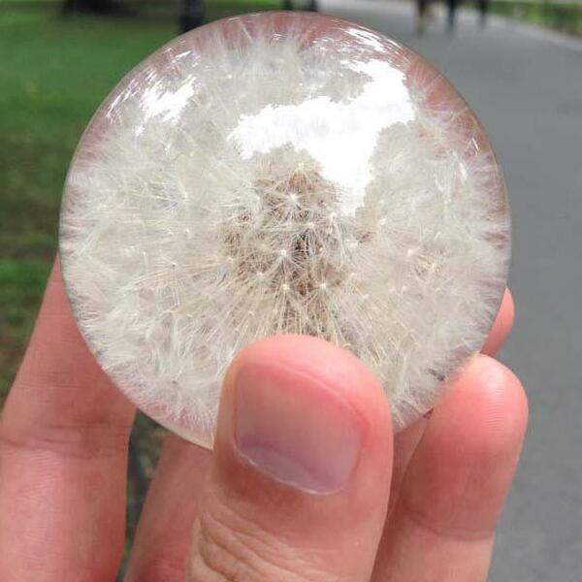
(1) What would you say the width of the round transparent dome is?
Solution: 6.7cm.
